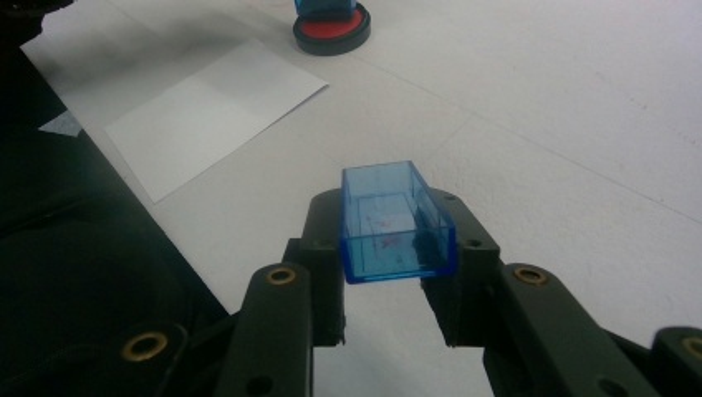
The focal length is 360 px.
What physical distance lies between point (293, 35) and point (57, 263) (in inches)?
9.70

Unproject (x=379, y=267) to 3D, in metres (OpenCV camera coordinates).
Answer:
(0.006, 0.015, 0.079)

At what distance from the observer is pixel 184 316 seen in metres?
0.202

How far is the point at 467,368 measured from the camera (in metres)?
0.160

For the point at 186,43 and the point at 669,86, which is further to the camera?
the point at 186,43

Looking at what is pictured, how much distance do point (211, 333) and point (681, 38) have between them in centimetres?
36.5

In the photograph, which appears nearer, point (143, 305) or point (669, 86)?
point (143, 305)

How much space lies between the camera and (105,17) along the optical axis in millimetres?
399

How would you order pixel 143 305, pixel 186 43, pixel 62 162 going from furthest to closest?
pixel 186 43 → pixel 62 162 → pixel 143 305

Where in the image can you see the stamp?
[389,220]

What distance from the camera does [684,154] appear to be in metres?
0.208

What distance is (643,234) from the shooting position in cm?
18.4

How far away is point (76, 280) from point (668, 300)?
321 millimetres

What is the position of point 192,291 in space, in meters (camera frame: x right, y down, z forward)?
(-0.091, 0.055, 0.208)

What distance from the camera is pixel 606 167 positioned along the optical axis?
0.687 feet

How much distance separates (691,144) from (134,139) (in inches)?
14.72

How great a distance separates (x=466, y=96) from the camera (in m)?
0.258

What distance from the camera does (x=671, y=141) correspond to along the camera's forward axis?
0.705 feet
